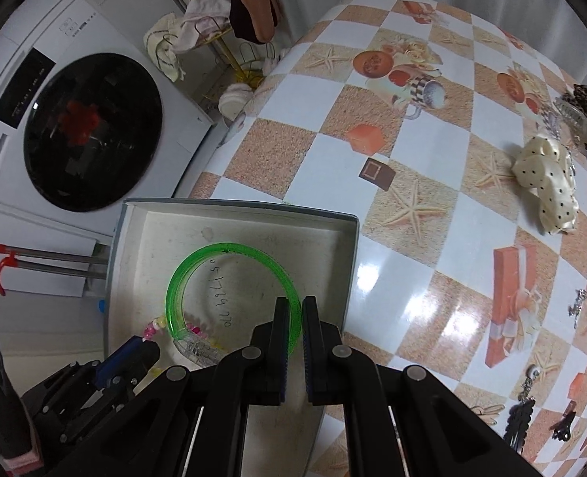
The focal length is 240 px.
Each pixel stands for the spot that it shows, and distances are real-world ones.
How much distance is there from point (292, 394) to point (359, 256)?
4.52 inches

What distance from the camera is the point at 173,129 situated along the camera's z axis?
2.510 feet

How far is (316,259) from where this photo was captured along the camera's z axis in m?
0.171

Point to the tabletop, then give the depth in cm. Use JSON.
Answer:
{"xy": [418, 195], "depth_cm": 16.6}

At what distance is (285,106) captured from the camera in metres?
0.208

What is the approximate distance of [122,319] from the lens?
0.641 feet

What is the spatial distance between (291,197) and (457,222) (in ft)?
0.431

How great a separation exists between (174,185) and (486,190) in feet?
3.294

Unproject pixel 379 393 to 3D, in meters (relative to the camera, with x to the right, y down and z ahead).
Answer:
(0.023, 0.042, 0.053)

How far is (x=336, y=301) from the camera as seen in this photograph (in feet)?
0.529

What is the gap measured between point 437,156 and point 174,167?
3.061 feet

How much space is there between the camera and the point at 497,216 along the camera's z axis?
0.473 feet

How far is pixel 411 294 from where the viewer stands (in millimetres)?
154

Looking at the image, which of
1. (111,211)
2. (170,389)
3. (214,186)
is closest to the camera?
(170,389)

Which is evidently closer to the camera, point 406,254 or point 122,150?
point 406,254

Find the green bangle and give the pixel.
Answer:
(190,267)

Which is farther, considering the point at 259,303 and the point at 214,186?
the point at 214,186

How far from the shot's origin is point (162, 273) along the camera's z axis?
0.664 feet

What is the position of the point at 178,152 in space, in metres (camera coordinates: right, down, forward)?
(-0.451, -0.342, 0.844)
